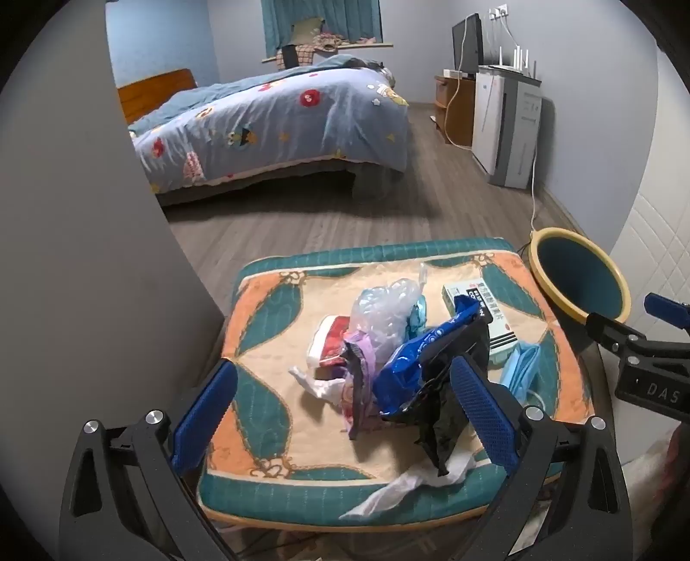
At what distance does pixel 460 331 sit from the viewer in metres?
0.227

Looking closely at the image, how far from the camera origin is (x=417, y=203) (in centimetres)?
101.1

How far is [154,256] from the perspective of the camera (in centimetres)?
36.4

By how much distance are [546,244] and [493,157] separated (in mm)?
850

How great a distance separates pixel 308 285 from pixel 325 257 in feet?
0.207

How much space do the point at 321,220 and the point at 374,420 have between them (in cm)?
82.0

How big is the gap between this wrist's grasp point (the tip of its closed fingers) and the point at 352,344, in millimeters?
107

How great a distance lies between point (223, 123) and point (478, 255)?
1.080 metres

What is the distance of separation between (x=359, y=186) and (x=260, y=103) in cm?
53.6

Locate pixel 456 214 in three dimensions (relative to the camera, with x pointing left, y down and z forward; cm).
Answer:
(-42.8, -27.4, 94.2)

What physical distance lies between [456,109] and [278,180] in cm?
123.9

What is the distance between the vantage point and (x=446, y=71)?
1.249 meters

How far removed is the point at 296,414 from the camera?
0.939 feet

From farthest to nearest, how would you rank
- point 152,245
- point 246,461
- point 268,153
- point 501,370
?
1. point 268,153
2. point 152,245
3. point 501,370
4. point 246,461

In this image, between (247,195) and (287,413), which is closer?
(287,413)

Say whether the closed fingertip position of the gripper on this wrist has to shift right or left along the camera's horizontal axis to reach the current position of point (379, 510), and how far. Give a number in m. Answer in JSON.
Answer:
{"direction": "right", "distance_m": 0.031}

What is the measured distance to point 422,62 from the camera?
7.306 ft

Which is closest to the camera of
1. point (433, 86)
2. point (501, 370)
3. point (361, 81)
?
point (501, 370)

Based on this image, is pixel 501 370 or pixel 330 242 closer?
pixel 501 370

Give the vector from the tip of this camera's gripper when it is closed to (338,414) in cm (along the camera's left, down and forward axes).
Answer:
(0.8, 11.6, 15.4)

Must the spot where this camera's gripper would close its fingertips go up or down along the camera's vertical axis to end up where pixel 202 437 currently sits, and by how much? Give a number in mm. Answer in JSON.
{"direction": "down", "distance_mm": 17}

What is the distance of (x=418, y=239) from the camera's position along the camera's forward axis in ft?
2.793

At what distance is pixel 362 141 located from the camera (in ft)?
2.706

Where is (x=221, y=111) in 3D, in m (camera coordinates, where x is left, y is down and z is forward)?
(0.534, -0.744, 0.865)

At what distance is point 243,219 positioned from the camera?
1.057 metres

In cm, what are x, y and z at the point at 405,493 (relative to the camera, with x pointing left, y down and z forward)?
(-5.5, 19.4, 18.6)

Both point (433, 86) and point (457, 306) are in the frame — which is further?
point (433, 86)
